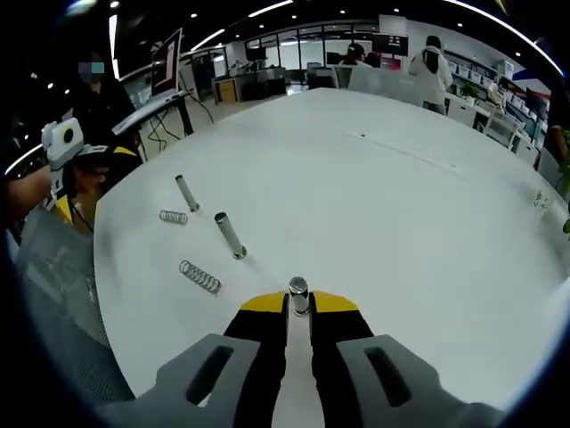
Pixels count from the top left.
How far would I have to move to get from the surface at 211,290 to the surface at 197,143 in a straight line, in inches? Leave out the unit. 17.8
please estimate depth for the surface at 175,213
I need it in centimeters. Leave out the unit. 23.8
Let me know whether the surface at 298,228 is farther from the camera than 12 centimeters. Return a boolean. true
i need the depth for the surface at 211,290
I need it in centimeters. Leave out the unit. 16.2
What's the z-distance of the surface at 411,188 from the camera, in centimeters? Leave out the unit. 24.1
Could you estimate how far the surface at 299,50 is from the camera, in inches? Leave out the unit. 143.3
